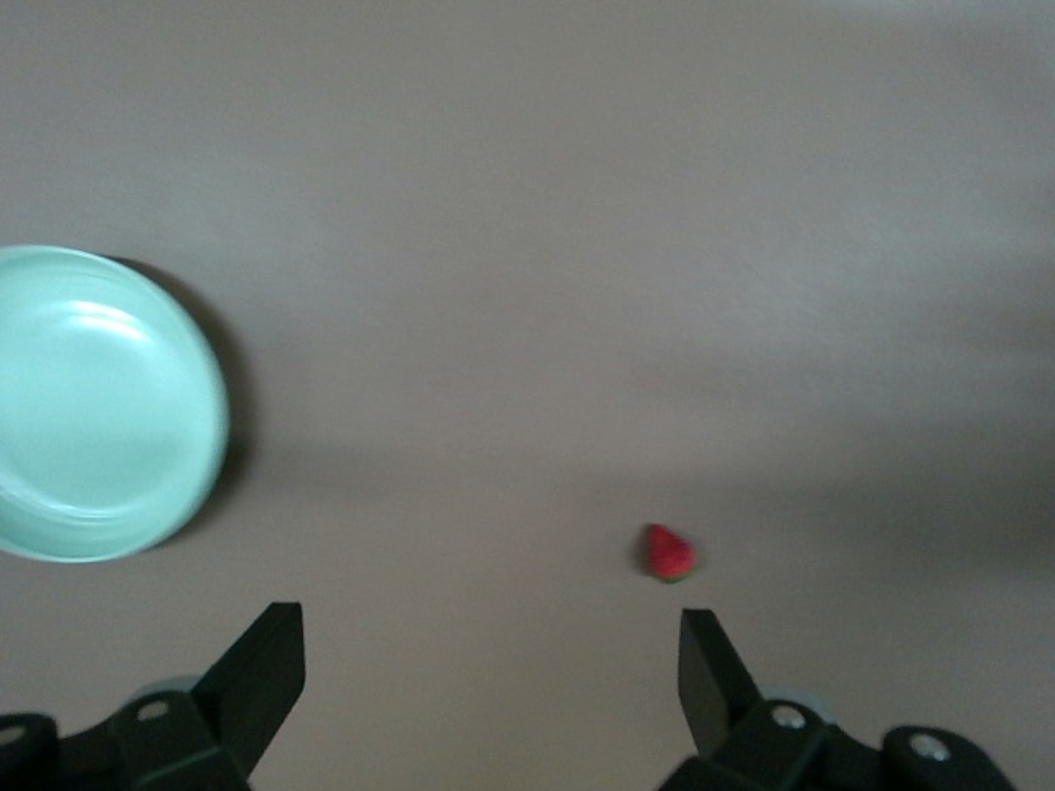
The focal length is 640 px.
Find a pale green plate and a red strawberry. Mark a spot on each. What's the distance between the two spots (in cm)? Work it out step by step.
Pale green plate: at (111, 383), depth ≈ 41.3 cm
Red strawberry: at (671, 556), depth ≈ 42.7 cm
Gap in the image plane ≈ 38.6 cm
Depth gap = 42.7 − 41.3 = 1.4 cm
Straight-line distance = √(gap in the image plane² + depth gap²) = √(38.6² + 1.4²) = 38.6 cm
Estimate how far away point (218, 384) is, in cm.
40.4
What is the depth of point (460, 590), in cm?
44.4
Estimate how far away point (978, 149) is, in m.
0.410
